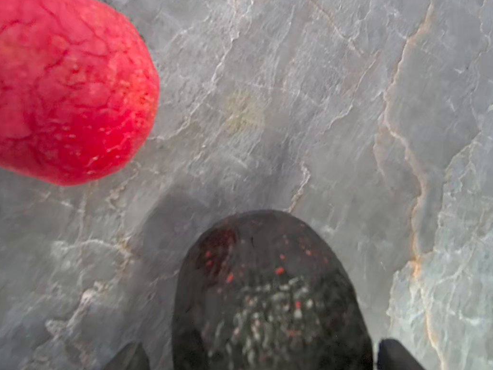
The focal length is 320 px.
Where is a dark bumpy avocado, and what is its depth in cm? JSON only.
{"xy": [271, 343], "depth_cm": 7.5}
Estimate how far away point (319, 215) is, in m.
0.14
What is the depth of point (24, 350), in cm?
10.9
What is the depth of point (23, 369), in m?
0.11
